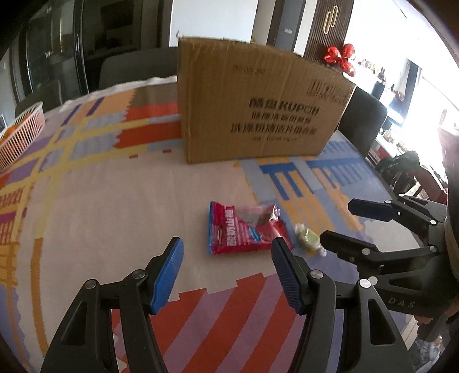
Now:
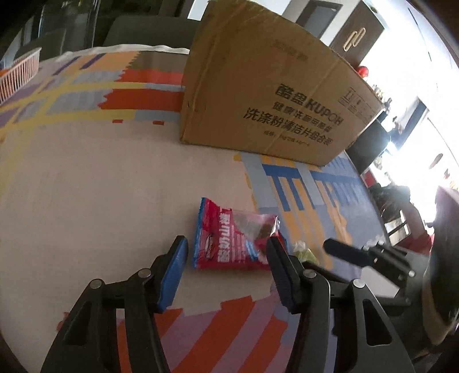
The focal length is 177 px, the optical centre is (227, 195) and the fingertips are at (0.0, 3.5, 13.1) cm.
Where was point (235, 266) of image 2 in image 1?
[244, 248]
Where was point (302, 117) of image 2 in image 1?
[280, 118]
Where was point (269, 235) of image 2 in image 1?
[268, 222]
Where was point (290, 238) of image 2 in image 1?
[290, 222]
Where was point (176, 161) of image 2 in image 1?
[186, 178]
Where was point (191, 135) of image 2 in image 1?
[194, 156]
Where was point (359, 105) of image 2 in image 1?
[329, 91]
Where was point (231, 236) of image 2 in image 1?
[235, 225]
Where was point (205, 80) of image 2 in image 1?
[191, 113]
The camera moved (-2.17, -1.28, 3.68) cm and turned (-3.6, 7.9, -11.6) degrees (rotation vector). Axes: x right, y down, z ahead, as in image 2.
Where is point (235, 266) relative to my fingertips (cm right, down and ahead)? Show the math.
In image 1: (244, 248)
Lens distortion: too large to triangulate
Estimated depth: about 11.6 cm
Right of the camera: about 0.6 cm
Down from the camera: about 5.0 cm
Offset = (right, down, depth) - fingertips = (0.6, 5.0, 11.6) - (0.0, 3.5, 13.1) = (0.6, 1.5, -1.5) cm
Between the fingers? maybe
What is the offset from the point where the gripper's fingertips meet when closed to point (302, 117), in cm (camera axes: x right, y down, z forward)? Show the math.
In image 1: (280, 118)
Lens distortion: too large to triangulate
Estimated depth: about 16.0 cm
Right of the camera: about 7.9 cm
Down from the camera: about -8.1 cm
Offset = (right, down, depth) - fingertips = (7.9, -8.1, 16.0) - (0.0, 3.5, 13.1) = (7.9, -11.6, 2.9) cm
Between the fingers? no
